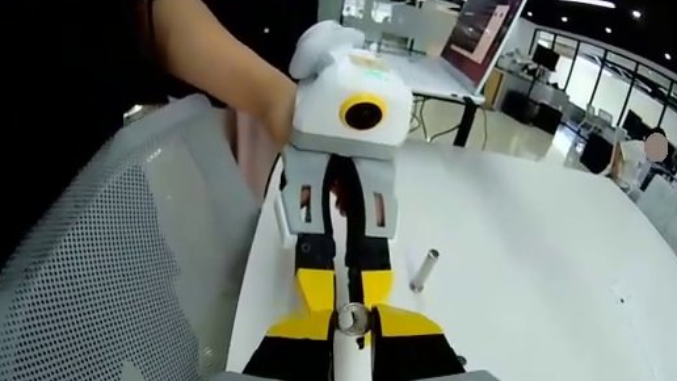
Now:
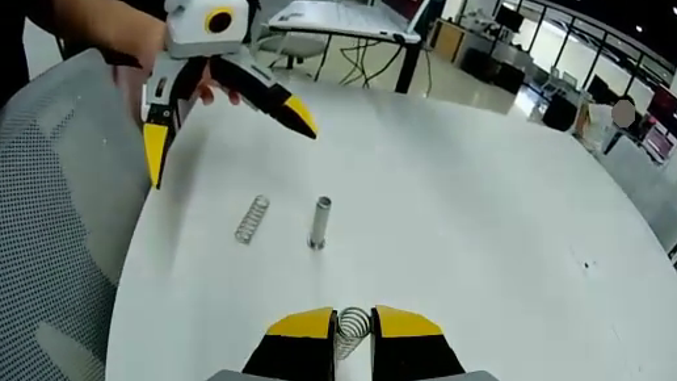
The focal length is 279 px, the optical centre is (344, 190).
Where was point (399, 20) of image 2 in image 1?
[464, 80]
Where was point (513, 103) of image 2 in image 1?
[551, 143]
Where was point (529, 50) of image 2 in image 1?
[565, 88]
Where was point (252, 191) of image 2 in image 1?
hidden
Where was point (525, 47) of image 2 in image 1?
[561, 86]
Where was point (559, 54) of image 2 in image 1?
[594, 90]
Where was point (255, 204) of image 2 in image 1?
hidden
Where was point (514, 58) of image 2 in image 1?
[551, 97]
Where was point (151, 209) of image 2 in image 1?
[260, 252]
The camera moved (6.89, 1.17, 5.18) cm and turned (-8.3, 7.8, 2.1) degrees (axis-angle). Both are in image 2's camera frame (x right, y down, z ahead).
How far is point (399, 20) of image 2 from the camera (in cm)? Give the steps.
Match in image 1: (464, 80)
Lens distortion: too large to triangulate
Depth by eye ≈ 46.4 cm
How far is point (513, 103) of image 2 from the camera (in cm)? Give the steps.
Match in image 1: (551, 143)
Lens distortion: too large to triangulate
Depth by eye ≈ 377.1 cm
